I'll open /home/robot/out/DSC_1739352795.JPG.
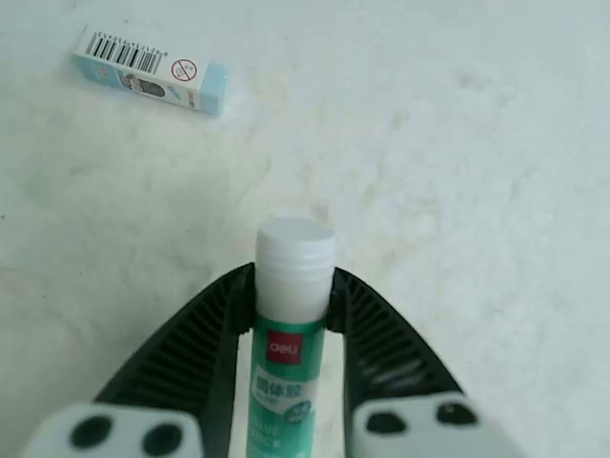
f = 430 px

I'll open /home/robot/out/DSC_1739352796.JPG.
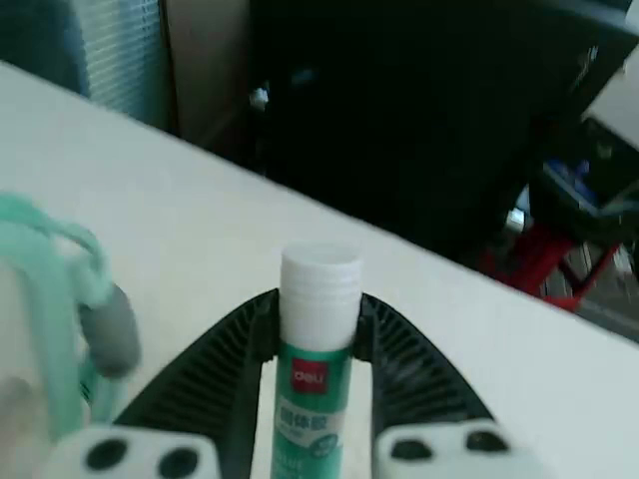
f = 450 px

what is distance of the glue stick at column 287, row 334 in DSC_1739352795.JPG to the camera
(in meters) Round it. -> 0.12 m
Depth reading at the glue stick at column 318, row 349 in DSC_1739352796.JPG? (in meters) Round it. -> 0.12 m
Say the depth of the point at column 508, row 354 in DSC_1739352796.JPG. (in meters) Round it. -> 0.40 m
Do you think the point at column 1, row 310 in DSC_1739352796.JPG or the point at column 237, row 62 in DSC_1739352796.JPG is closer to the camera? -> the point at column 1, row 310 in DSC_1739352796.JPG
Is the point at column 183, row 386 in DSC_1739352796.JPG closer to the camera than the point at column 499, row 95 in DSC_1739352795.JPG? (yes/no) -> yes
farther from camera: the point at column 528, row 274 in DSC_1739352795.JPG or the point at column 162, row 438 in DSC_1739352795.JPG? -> the point at column 528, row 274 in DSC_1739352795.JPG
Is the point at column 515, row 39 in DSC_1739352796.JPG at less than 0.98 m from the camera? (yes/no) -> yes
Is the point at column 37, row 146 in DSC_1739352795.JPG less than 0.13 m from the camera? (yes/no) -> no
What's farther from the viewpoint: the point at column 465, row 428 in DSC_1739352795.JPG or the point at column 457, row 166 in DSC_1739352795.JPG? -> the point at column 457, row 166 in DSC_1739352795.JPG
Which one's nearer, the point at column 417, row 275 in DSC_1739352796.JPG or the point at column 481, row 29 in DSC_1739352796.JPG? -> the point at column 417, row 275 in DSC_1739352796.JPG
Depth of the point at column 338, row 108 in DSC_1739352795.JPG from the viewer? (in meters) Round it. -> 0.23 m
